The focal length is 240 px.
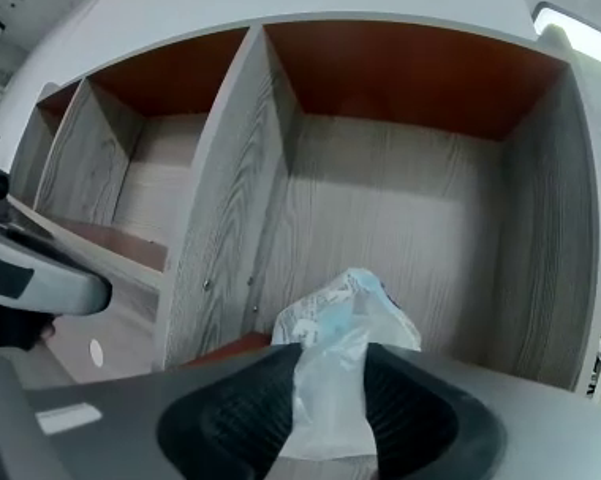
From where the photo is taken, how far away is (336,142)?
258 millimetres

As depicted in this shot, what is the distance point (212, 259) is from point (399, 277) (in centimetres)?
17.2

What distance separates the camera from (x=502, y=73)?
0.401 feet

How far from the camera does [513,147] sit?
0.580 ft

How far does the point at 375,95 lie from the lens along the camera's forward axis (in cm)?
20.7

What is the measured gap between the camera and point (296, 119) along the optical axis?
0.840ft

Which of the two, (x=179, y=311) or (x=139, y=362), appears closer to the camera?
(x=179, y=311)

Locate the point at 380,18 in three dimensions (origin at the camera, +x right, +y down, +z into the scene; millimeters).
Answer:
(51, -159, 125)

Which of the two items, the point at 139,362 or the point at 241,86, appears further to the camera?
the point at 139,362

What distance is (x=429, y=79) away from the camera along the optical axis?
0.163 m

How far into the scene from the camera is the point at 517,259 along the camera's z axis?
0.156m

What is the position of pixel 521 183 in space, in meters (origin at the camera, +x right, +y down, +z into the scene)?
(0.201, -0.051, 0.160)

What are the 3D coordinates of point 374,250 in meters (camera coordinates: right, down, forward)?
(0.074, 0.011, 0.235)

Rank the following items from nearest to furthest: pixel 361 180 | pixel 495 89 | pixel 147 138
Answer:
pixel 495 89 < pixel 361 180 < pixel 147 138

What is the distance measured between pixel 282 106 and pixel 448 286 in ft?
0.809

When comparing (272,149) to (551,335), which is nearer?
(551,335)

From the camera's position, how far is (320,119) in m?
0.267

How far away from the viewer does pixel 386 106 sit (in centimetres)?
21.8

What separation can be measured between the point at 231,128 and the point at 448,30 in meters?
0.170

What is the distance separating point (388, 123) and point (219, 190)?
19.9 cm

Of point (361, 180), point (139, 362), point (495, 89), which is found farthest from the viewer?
point (139, 362)

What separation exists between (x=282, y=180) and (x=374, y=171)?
10.1 centimetres

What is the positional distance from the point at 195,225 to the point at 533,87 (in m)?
0.281
